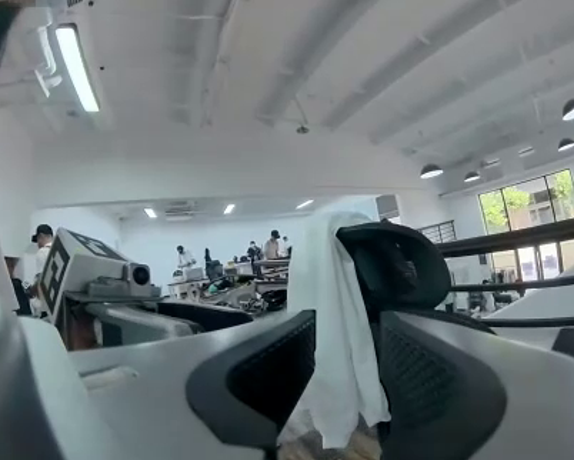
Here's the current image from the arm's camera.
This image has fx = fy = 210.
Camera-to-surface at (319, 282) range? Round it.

Relative to the camera, the surface at (319, 282) sits at a depth of 34 centimetres.

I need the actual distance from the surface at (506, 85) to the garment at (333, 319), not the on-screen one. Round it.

The segment joining the surface at (506, 85) and the garment at (333, 319) has a length of 529 centimetres.

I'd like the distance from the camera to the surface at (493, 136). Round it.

The z-distance from the camera to the surface at (493, 136) is 386 centimetres.

